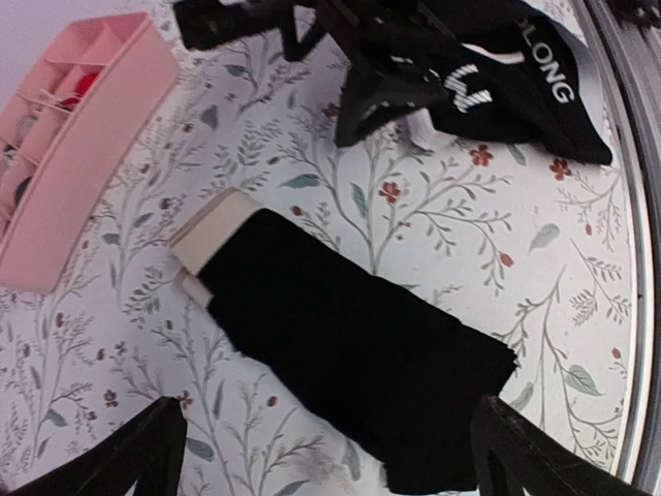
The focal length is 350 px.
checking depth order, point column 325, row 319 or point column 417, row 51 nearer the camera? point column 417, row 51
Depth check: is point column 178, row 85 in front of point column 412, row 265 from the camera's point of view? no
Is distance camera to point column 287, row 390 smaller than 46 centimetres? yes
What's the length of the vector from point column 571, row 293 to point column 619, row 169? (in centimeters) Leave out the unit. 11.3
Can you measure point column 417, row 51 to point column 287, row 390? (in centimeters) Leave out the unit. 21.6
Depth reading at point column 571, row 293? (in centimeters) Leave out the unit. 19.1
